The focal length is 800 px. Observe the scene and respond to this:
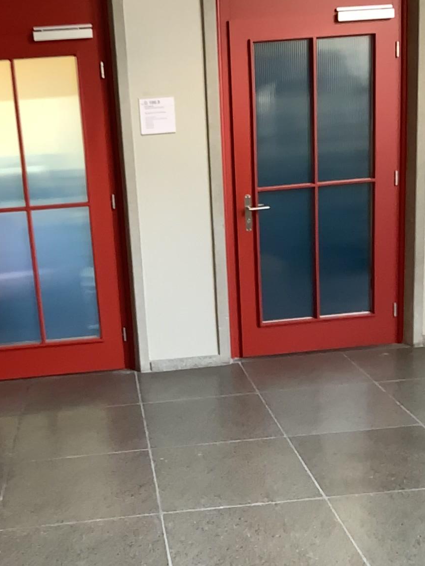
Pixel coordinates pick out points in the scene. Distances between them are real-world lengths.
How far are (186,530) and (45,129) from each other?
278 centimetres

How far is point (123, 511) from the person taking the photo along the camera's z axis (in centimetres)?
323

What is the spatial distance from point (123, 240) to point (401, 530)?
2.61 m

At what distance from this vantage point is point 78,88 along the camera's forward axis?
4839 millimetres

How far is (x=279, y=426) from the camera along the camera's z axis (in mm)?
4096

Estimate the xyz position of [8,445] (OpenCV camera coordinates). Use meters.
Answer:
(-1.05, 0.83, 3.99)

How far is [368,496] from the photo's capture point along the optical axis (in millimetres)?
3298

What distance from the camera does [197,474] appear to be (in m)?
3.56

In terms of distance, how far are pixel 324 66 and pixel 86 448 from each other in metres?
2.74

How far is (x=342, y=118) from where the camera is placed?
5068 millimetres

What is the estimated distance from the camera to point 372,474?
351cm

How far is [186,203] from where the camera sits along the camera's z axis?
498 cm

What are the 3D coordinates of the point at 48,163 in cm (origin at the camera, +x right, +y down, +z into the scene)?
(-101, -74, 490)

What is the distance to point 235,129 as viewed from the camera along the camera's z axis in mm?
5014

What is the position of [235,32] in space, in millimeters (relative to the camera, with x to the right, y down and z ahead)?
(129, -1501, 4917)
